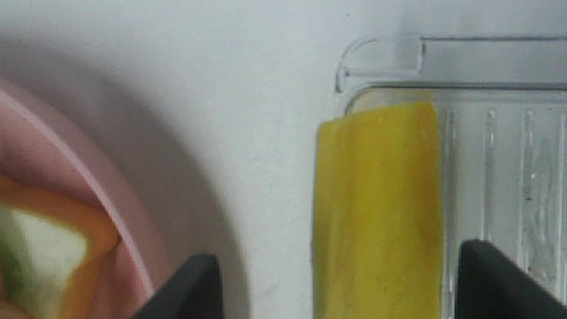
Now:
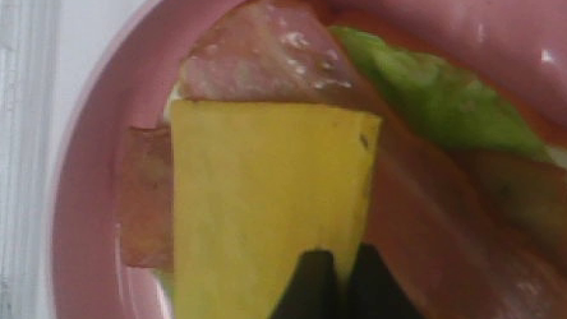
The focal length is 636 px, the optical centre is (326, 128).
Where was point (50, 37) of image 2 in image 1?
out of view
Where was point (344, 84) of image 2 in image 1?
out of view
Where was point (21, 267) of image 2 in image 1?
out of view
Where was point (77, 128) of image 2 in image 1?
out of view
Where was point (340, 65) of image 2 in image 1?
out of view
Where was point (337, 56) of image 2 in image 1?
out of view
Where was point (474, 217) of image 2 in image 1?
out of view
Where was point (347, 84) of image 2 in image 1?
out of view
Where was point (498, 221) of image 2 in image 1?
out of view
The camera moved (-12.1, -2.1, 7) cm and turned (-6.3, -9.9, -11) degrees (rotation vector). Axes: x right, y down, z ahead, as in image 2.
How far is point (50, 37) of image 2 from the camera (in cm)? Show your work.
Same point in image 1: out of view, so can't triangulate
Depth by eye ≈ 23.2 cm
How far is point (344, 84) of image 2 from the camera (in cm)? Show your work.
Same point in image 1: out of view, so can't triangulate
Depth by eye ≈ 15.1 cm
